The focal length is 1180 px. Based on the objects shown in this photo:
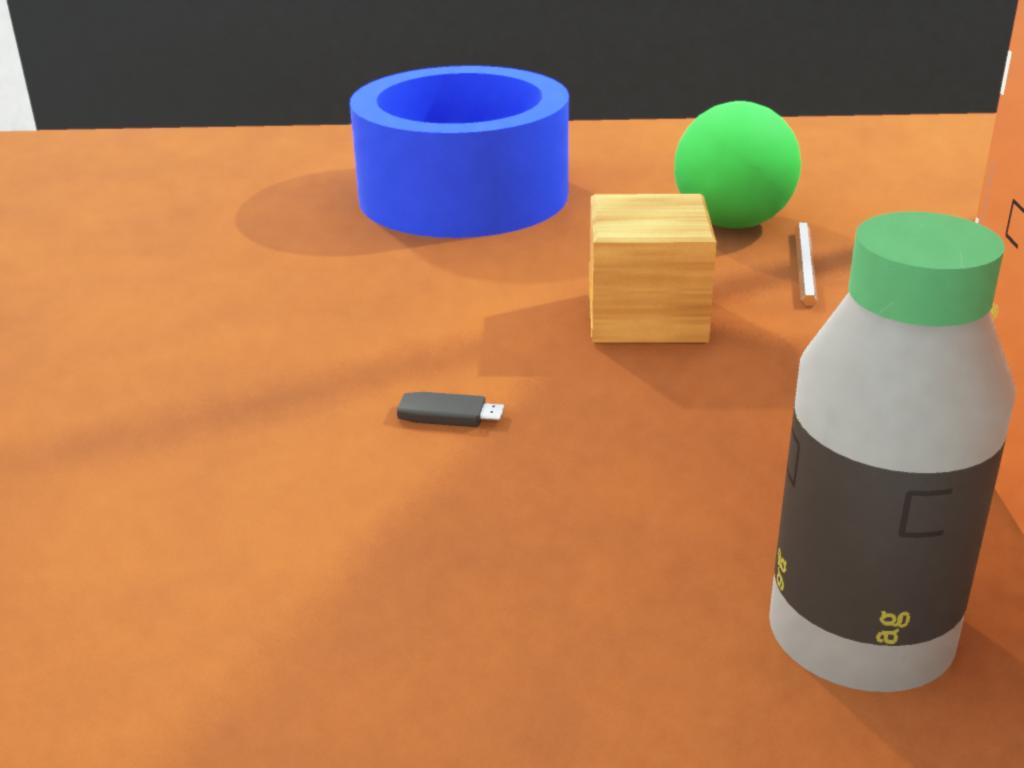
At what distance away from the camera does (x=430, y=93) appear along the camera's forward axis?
57.6 cm

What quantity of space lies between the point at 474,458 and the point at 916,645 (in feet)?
0.488

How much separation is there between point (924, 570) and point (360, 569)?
5.87 inches

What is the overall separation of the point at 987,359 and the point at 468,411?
0.594ft

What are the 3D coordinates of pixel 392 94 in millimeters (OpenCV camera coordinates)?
(-57, -137, 560)

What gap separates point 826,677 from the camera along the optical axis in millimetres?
289

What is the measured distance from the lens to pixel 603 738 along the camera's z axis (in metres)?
0.275

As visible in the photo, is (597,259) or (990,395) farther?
(597,259)

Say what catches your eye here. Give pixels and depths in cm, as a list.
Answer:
- bottle (894, 457): 25.2 cm

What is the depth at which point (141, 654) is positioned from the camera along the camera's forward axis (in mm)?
302

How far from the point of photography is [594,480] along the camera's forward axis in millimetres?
363

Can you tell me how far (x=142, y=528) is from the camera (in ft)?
1.138

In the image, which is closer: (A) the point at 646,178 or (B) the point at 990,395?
(B) the point at 990,395

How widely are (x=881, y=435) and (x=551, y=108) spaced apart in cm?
31.0

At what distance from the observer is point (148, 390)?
415mm

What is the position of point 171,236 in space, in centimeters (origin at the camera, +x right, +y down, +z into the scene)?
(-15.3, -6.6, 53.1)

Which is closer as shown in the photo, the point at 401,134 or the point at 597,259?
the point at 597,259

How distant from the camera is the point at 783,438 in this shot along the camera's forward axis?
0.381 m
